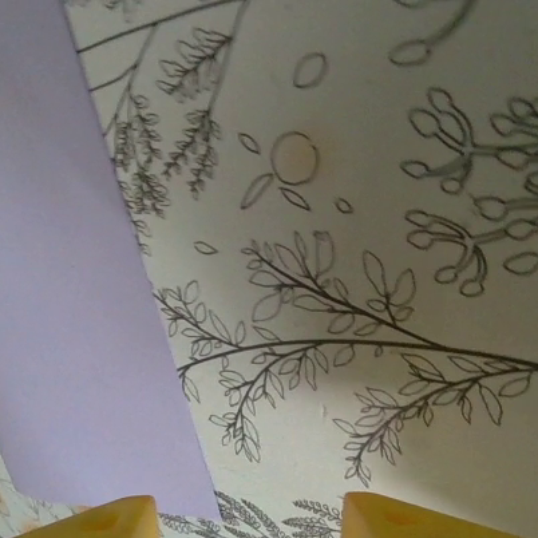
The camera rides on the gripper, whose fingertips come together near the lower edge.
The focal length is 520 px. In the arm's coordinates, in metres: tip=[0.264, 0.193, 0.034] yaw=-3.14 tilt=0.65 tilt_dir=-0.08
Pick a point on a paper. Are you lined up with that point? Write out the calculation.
Paper: at (14, 254)
Going straight down, the gripper lands at: (315, 455)
Offset right in the picture ≈ -0.098 m
Offset up in the picture ≈ 0.030 m
Picture right, in the arm's axes = (cos(yaw), sin(yaw)) = (cos(-3.14), sin(-3.14)) = (-1.000, -0.002)
Picture up, in the arm's axes = (-sin(yaw), cos(yaw)) = (0.002, -1.000)
Move = offset right · picture right + offset up · picture up = -0.098 · (-1.000, -0.002) + 0.030 · (0.002, -1.000) = (0.098, -0.030) m
Target = tip + move = (0.264, 0.193) + (0.098, -0.030) = (0.362, 0.163) m
Distance to move = √(0.098² + (-0.030)²) = 0.102 m
Lined up (within 0.02 m)? 0.102 ≥ 0.02, so no
